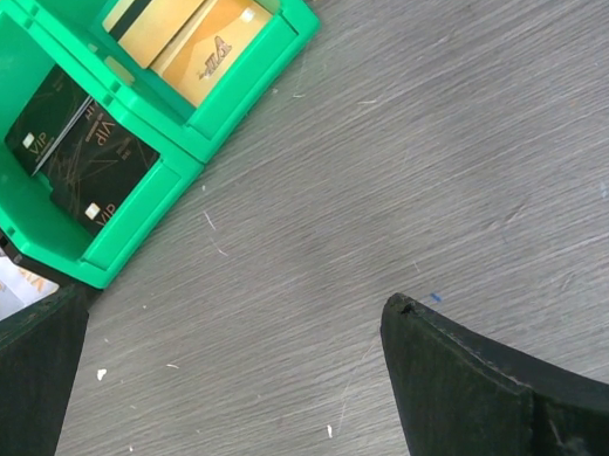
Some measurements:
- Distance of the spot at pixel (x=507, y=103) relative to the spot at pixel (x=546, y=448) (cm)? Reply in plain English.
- A string stretched from the spot at pixel (x=546, y=448) to the spot at pixel (x=507, y=103) would measure 29.7 centimeters.
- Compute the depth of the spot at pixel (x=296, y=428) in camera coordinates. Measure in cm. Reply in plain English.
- The camera depth at the spot at pixel (x=296, y=428) is 35.0 centimeters.
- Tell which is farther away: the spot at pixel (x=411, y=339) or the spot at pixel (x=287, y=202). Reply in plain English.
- Depth comparison of the spot at pixel (x=411, y=339) and the spot at pixel (x=287, y=202): the farther is the spot at pixel (x=287, y=202).
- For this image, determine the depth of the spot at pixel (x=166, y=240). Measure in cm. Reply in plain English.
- From the viewpoint of this photo, the spot at pixel (x=166, y=240) is 37.9 centimeters away.
